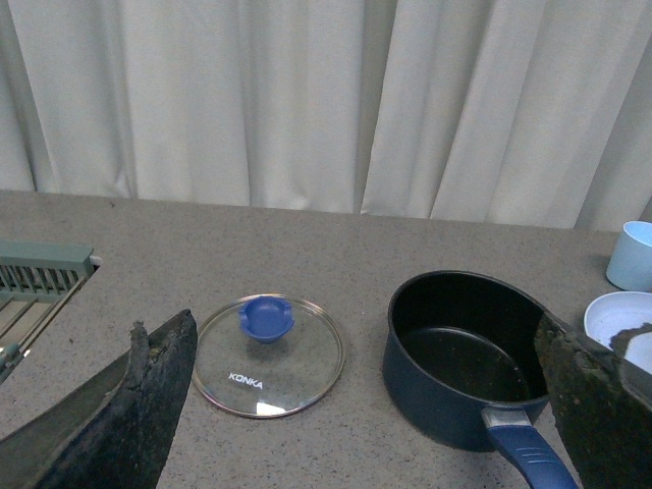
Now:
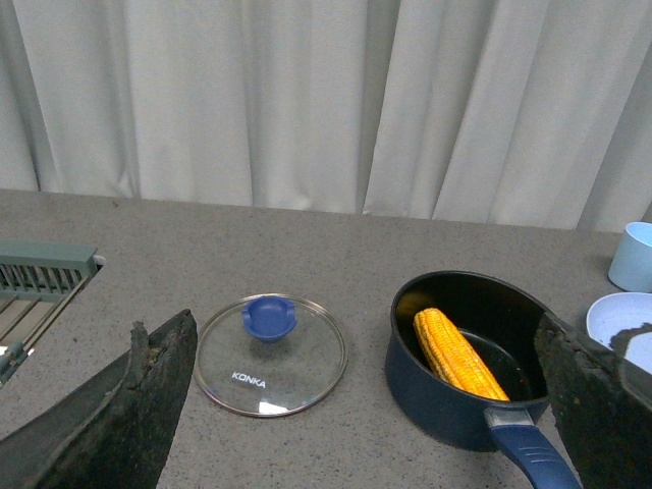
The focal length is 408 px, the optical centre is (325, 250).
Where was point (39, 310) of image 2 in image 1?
[35, 311]
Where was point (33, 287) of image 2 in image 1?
[29, 288]
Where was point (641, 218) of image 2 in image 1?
[639, 217]
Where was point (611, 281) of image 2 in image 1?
[609, 280]
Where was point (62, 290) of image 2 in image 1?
[59, 291]
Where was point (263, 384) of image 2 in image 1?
[260, 385]
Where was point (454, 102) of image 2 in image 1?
[452, 101]
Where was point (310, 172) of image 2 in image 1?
[307, 172]
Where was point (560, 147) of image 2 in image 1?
[558, 146]
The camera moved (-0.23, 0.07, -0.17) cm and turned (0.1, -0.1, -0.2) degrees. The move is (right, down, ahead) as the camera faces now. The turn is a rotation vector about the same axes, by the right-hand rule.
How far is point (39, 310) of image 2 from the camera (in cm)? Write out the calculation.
In image 1: (35, 311)
Lens distortion: small
Without the rotation = (35, 311) rotated by (-0.1, 0.1, 0.2) degrees = (36, 311)
Disparity in x = 36 − 39 = -3 px, too small to triangulate
Depth by eye ≈ 57.1 cm
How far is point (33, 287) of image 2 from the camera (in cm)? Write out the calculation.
In image 1: (29, 288)
Lens distortion: small
Without the rotation = (29, 288) rotated by (-0.1, 0.1, 0.2) degrees = (30, 288)
Disparity in x = 30 − 33 = -3 px, too small to triangulate
Depth by eye ≈ 60.5 cm
